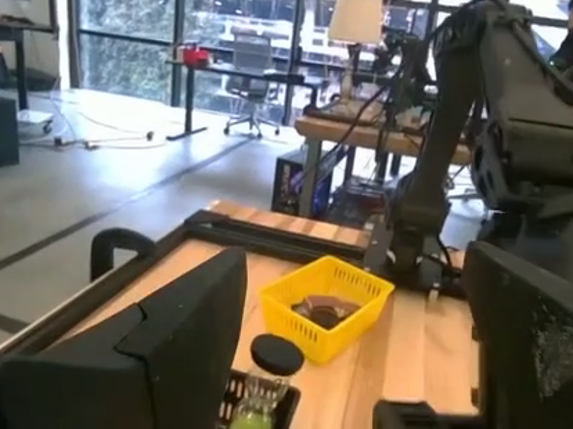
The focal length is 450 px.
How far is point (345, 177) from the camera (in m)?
3.216
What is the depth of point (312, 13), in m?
4.495
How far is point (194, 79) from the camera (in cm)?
493.9
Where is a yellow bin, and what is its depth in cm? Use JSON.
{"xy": [327, 277], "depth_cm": 64.3}
